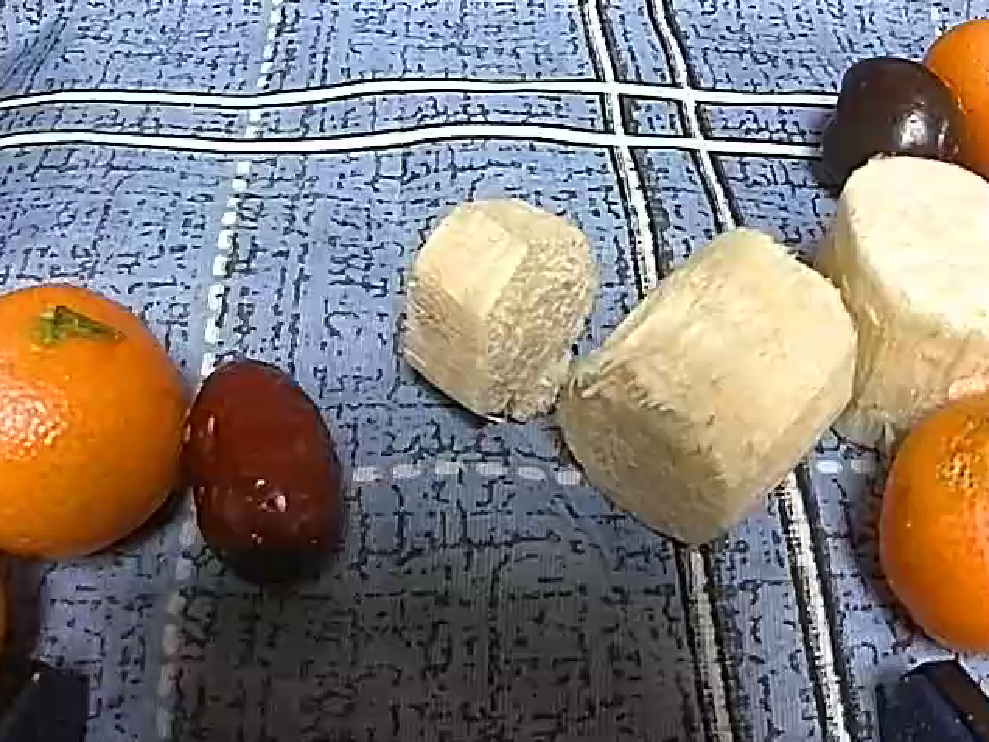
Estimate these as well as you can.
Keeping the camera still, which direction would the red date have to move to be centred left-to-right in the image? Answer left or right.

right

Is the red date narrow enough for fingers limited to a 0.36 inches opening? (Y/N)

N

